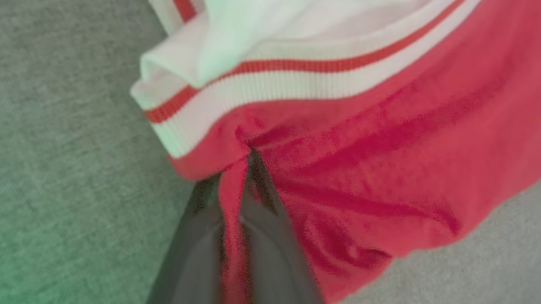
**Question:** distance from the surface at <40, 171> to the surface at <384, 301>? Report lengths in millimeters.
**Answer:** About 119mm

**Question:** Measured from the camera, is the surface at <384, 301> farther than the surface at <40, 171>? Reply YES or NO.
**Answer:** YES

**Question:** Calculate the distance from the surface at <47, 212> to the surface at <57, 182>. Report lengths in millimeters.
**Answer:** About 8mm

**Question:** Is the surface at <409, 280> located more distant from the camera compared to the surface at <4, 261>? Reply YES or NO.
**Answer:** YES

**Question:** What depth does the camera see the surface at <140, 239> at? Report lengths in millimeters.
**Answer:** About 97mm

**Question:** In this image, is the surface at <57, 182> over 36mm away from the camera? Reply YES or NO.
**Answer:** YES

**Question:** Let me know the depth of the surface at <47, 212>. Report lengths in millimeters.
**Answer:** About 87mm

